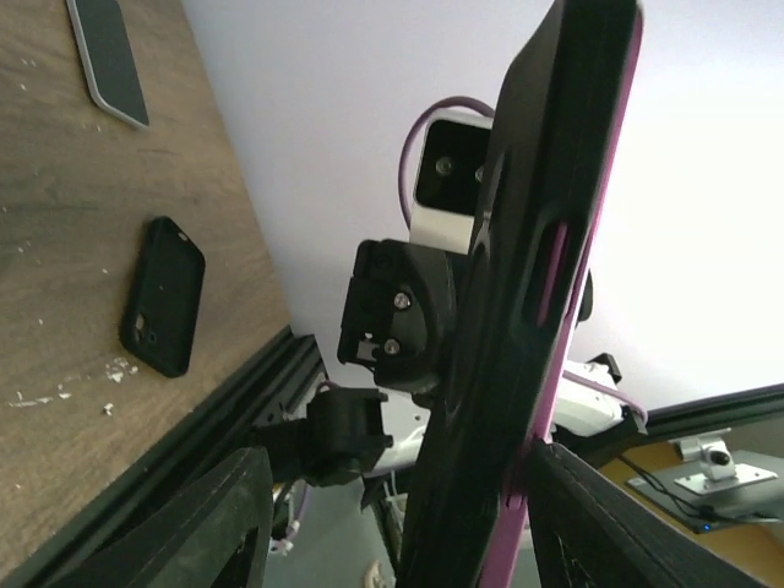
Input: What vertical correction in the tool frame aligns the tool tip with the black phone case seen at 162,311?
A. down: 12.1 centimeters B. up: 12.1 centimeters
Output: A. down: 12.1 centimeters
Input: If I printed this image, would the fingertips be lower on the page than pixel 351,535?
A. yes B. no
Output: B. no
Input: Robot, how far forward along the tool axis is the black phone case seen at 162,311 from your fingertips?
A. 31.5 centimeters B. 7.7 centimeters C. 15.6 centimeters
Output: A. 31.5 centimeters
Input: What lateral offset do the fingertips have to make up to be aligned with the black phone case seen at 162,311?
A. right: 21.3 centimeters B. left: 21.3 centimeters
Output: B. left: 21.3 centimeters
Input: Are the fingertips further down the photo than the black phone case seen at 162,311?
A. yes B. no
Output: A. yes
